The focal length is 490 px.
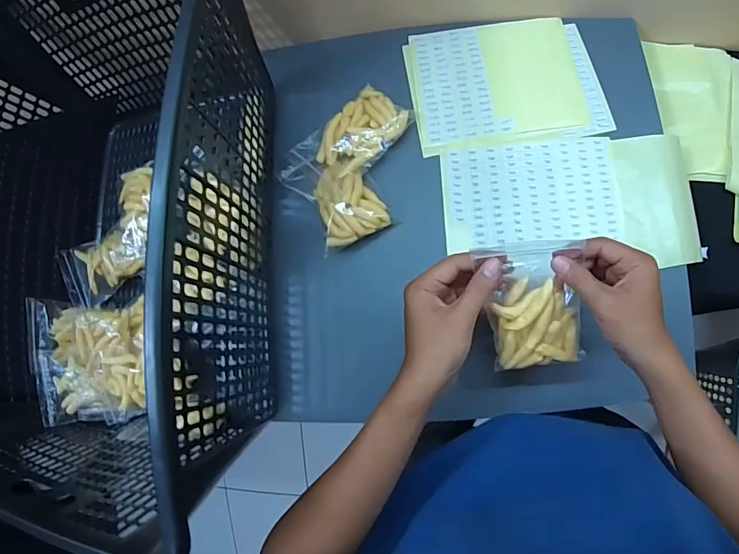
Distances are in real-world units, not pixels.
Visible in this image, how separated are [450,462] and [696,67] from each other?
0.632m

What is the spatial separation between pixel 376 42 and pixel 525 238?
0.331 m

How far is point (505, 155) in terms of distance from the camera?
0.540 m

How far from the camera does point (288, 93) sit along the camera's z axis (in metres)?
0.614

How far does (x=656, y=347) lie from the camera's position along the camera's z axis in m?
0.347

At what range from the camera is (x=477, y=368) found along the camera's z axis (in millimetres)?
532

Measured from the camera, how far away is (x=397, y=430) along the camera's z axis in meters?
0.398

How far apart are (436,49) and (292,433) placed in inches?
45.87

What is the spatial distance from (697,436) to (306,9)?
2.064 ft

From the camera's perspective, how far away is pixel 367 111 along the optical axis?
0.557 m

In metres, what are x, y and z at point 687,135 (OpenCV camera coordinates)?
(0.432, -0.191, 0.544)

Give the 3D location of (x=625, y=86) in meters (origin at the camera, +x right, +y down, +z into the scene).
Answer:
(0.311, -0.236, 0.509)

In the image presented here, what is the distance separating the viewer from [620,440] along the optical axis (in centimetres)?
38.9

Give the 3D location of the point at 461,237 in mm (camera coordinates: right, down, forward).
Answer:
(104, -44, 543)

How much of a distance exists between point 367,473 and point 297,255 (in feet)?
0.920

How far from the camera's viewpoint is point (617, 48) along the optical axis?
0.514 metres

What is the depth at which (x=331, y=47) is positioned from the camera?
0.621 m

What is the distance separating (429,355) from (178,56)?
0.297 m
